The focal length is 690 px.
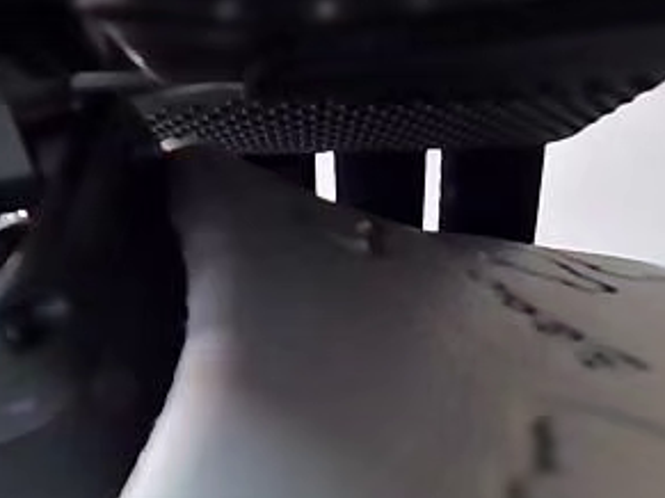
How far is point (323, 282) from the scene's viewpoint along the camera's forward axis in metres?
0.072

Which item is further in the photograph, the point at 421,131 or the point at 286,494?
the point at 421,131

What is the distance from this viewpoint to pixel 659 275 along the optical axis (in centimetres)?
9.7

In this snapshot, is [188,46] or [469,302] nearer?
[188,46]

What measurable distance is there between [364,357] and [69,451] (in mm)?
28

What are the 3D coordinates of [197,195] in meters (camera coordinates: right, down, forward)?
(-0.015, -0.006, 0.077)

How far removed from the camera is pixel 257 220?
0.077 metres

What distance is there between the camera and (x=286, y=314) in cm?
6.7

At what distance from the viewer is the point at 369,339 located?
0.068 meters

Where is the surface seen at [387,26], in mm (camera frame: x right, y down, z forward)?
(4, -17, 57)

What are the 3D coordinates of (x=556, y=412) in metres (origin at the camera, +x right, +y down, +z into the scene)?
(0.022, 0.016, 0.067)

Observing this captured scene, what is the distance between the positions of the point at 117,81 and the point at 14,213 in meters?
0.015

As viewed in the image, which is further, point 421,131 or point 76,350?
point 421,131

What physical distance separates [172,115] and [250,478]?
0.126 ft

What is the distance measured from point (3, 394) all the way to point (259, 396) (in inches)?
0.84

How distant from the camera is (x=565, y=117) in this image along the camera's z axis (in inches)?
2.95

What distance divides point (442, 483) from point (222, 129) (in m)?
0.042

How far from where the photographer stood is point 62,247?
57 mm

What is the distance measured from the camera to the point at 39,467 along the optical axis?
5.8 centimetres

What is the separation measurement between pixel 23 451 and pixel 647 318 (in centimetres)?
7.2

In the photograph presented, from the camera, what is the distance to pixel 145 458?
0.056m
